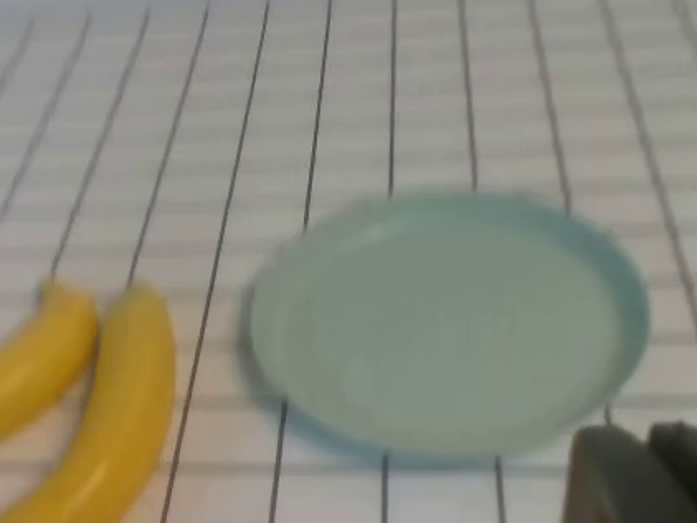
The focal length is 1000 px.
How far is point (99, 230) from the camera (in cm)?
60.2
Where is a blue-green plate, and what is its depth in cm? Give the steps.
Pixel: (430, 322)
Opposite edges: (251, 325), (648, 325)
Span in the image = 648 - 251 = 397 px
Real span ~ 18.4 cm
Distance from the camera = focal length * real span / span in the image = 1000 * 18.4 / 397 = 46.3 cm
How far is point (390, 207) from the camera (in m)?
0.548
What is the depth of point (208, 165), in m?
0.632
